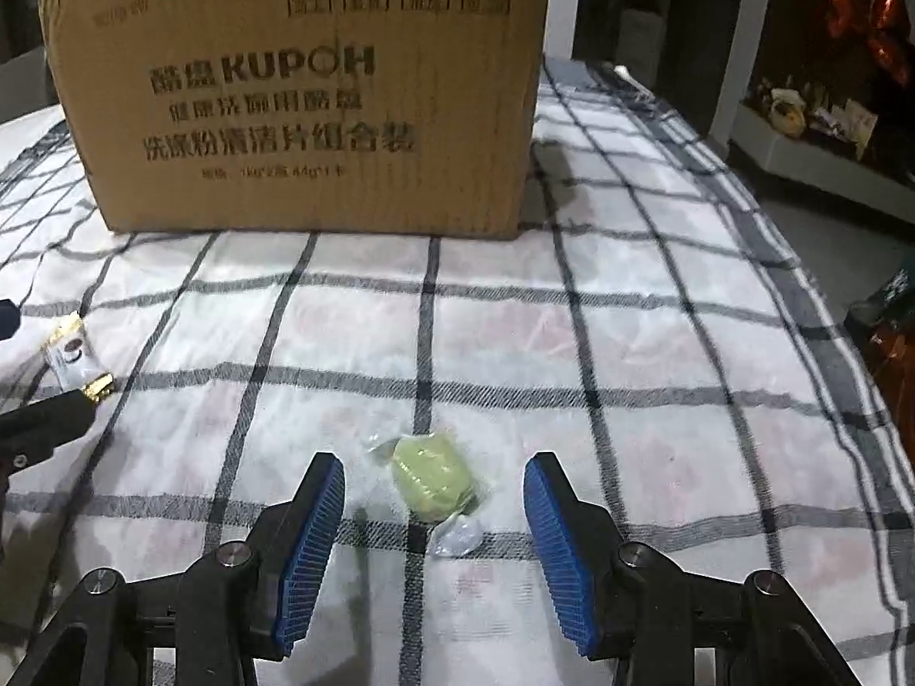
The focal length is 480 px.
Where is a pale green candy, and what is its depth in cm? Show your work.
Position in the image: (433, 478)
Edges: (400, 491), (460, 457)
Size in the image = √((460 − 400)² + (491 − 457)²) = 69 px
True size ≈ 2.0 cm
Depth = focal length × true size / size in the image = 480 × 2.0 / 69 = 13.9 cm
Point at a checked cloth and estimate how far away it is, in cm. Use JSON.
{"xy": [651, 336], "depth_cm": 18.3}
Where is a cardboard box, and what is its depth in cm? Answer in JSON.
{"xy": [339, 68], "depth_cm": 16.1}
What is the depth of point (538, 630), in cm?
10.8
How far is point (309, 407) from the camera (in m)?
0.158
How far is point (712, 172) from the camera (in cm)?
29.8
